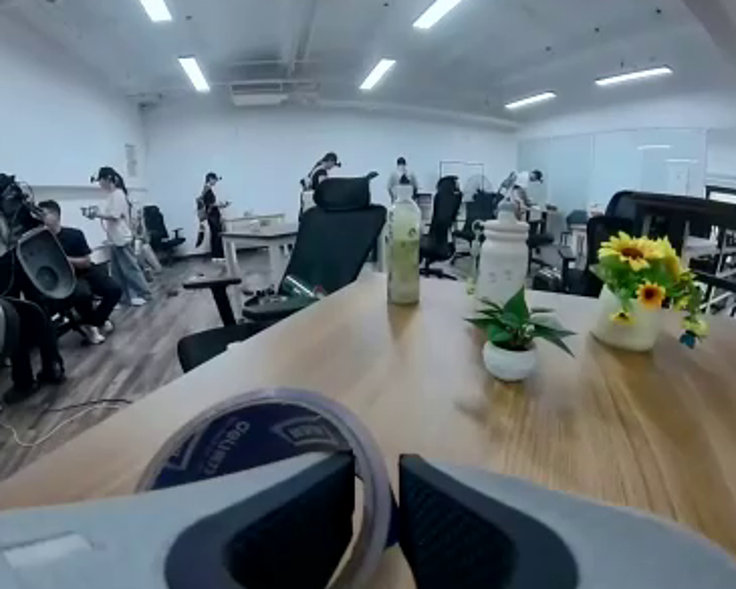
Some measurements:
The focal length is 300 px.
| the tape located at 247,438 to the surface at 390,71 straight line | 5.92 m |
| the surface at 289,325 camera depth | 0.50 m |
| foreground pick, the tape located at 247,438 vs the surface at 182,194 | The tape located at 247,438 |
